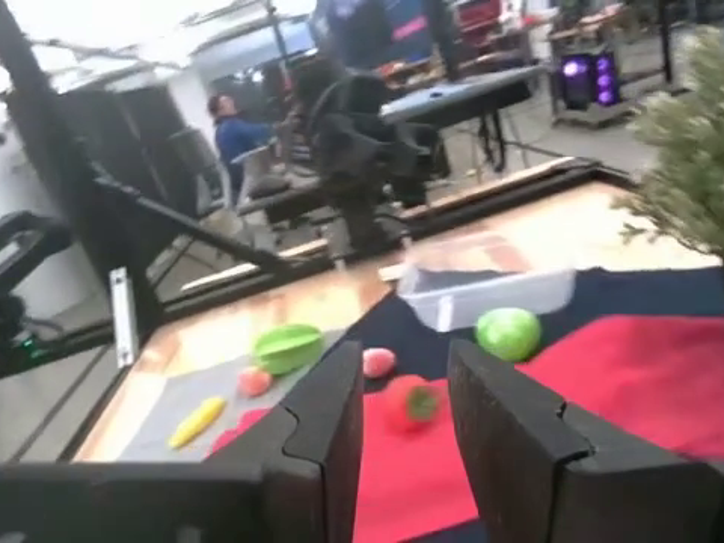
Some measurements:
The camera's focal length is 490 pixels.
how far apart the strawberry at pixel [412, 400] and the spot at pixel [257, 395]
a) 7.5 in b) 15.9 in c) 3.5 in d) 1.7 in
Answer: a
how far is the spot at pixel [335, 373] from the spot at pixel [537, 266] in real life
a) 20.0 in b) 30.4 in
Answer: a
If I drew a straight line from the spot at pixel [64, 361] to the spot at pixel [576, 36], how long would it be?
a) 192.3 in b) 67.5 in c) 135.7 in d) 95.7 in
Answer: a
What's the straight distance from the spot at pixel [205, 290] over to the spot at pixel [501, 367]?
a) 15.5 in b) 8.3 in c) 55.2 in d) 29.3 in
Answer: d
Check whether the distance from the camera to the spot at pixel [537, 266] exceeds 30 in.
a) No b) Yes
Answer: a
